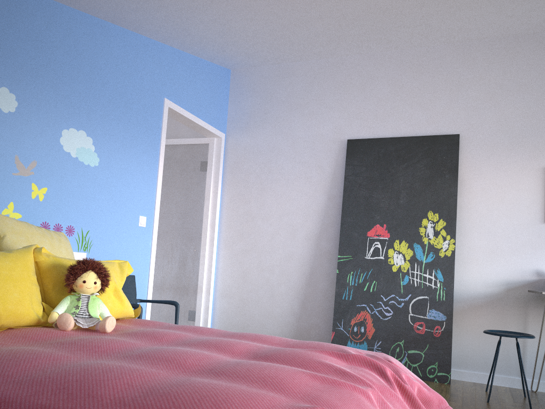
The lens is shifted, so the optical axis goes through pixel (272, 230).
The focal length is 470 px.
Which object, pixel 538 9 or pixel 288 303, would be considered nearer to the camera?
pixel 538 9

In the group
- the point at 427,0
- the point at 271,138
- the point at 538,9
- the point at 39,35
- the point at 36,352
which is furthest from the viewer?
the point at 271,138

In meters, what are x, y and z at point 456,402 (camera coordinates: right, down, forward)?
(1.20, 1.12, 3.07)

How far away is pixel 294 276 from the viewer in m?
4.41

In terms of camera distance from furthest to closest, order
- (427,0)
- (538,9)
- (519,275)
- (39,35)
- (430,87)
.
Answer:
1. (430,87)
2. (519,275)
3. (538,9)
4. (427,0)
5. (39,35)

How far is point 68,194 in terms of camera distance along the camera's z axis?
2.99 metres

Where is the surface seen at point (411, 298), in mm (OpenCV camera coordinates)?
(1129, 551, 3822)

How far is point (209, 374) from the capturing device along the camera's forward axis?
55.1 inches

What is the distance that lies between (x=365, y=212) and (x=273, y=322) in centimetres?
135

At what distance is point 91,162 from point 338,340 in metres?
2.39

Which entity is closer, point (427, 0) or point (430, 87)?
point (427, 0)

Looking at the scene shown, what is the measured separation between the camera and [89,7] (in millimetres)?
2976

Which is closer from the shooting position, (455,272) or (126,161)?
(126,161)

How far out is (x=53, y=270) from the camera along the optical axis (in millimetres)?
2138

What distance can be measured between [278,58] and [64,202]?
2.49m

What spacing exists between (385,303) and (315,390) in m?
2.68

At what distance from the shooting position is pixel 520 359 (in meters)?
3.14

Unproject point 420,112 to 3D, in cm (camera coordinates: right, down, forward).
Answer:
(129, -103, 412)

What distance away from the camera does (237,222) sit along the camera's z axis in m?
4.70

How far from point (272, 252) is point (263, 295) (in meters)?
0.43

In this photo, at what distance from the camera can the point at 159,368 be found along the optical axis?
1.42 m

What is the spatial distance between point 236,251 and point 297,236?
66 cm

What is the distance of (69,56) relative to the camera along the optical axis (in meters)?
2.97
